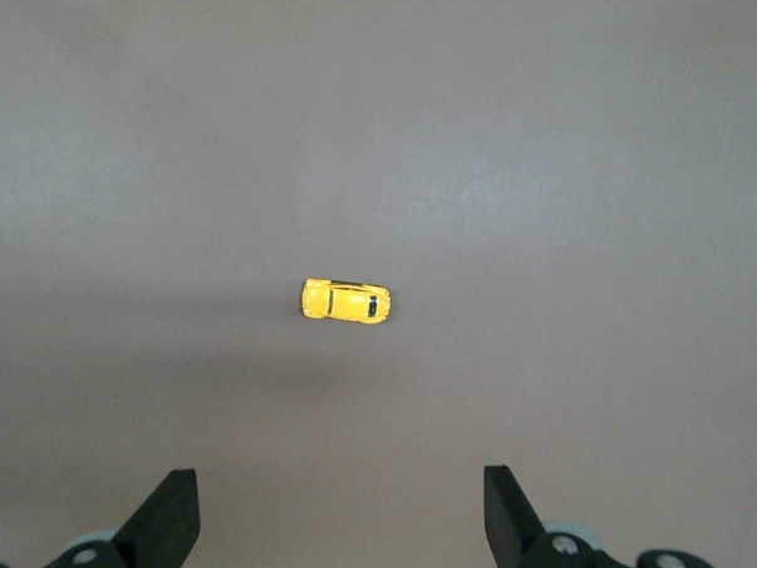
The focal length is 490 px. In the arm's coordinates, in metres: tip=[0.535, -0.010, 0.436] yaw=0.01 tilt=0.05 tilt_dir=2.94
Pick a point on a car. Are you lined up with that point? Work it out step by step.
Car: pixel (355, 302)
Spot straight below the gripper: (377, 311)
Error right in the image: about -0.025 m
Error up in the image: about 0.011 m
Image right, in the arm's axes = (cos(yaw), sin(yaw)) = (cos(0.01), sin(0.01)) = (1.000, 0.010)
Image up, in the arm's axes = (-sin(yaw), cos(yaw)) = (-0.010, 1.000)
Move = error right * image right + error up * image up = -0.025 * (1.000, 0.010) + 0.011 * (-0.010, 1.000) = (-0.025, 0.011) m
Goal = tip + move = (0.535, -0.010) + (-0.025, 0.011) = (0.510, 0.001) m
Distance to move = sqrt((-0.025)^2 + 0.011^2) = 0.027 m
Lined up (within 0.02 m)? 0.027 >= 0.02, so no
